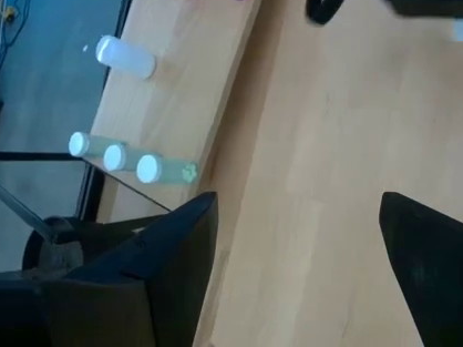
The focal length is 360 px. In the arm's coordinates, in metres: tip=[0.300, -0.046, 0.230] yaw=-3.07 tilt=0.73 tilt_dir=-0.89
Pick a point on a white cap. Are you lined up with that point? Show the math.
White cap: at (150, 162)
Spot straight below the gripper: (402, 226)
Error right in the picture ≈ -0.204 m
Error up in the picture ≈ 0.060 m
Picture right, in the arm's axes = (cos(yaw), sin(yaw)) = (cos(-3.07), sin(-3.07)) = (-0.997, -0.072)
Picture up, in the arm's axes = (-sin(yaw), cos(yaw)) = (0.072, -0.997)
Move = error right × picture right + error up × picture up = -0.204 × (-0.997, -0.072) + 0.060 × (0.072, -0.997) = (0.208, -0.045) m
Goal = tip + move = (0.300, -0.046) + (0.208, -0.045) = (0.508, -0.091) m
Distance to move = √(0.208² + (-0.045)²) = 0.213 m
Lined up (within 0.02 m)? 0.213 ≥ 0.02, so no
